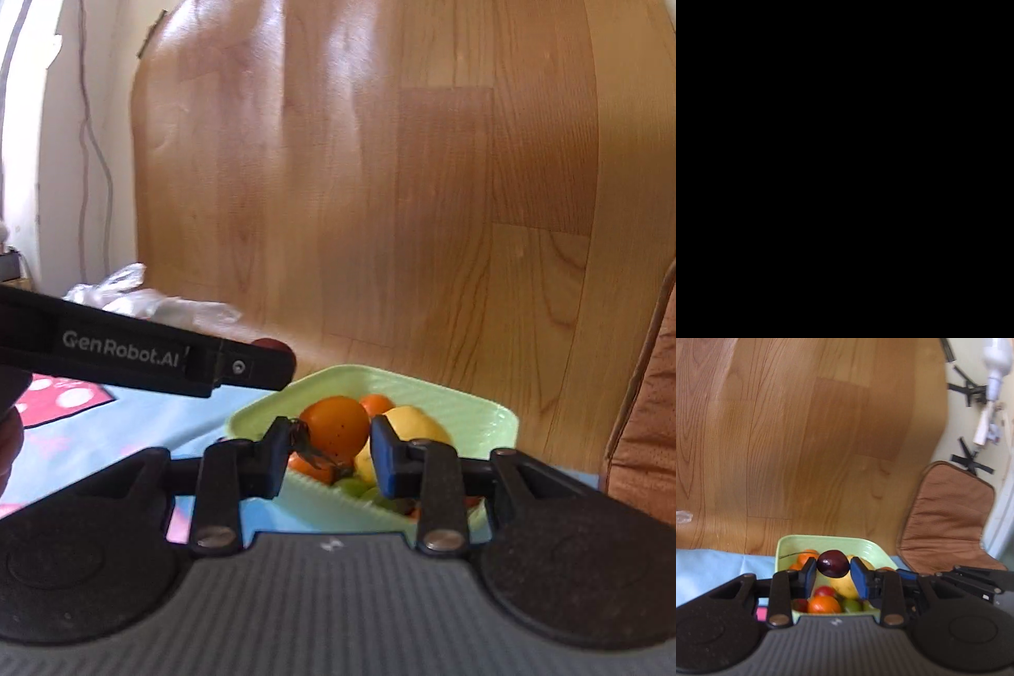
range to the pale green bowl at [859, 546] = 13.5 inches
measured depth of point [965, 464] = 16.9 inches
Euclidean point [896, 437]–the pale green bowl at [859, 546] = 8.3 inches
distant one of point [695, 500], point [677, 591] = Point [695, 500]
